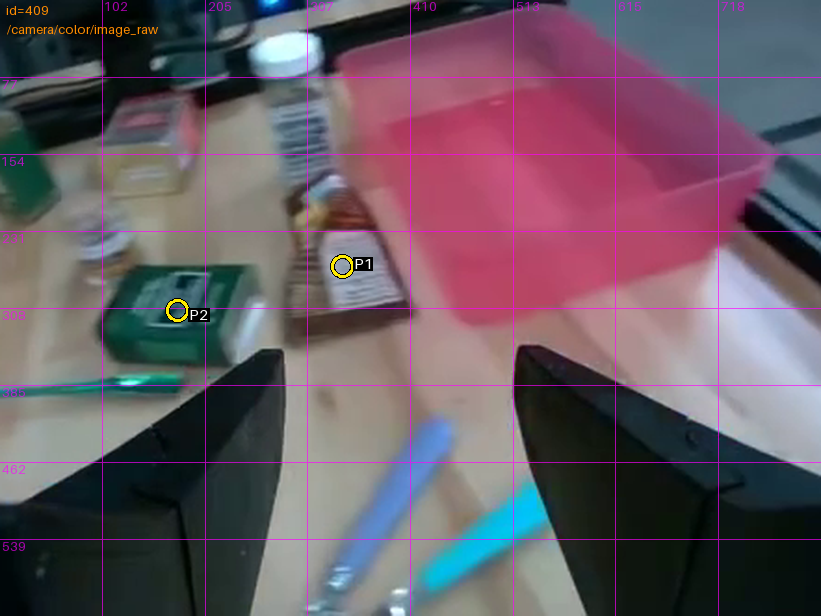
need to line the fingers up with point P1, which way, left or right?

left

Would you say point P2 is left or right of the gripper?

left

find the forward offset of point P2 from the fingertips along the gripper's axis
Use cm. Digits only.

23

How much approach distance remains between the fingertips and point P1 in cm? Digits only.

28

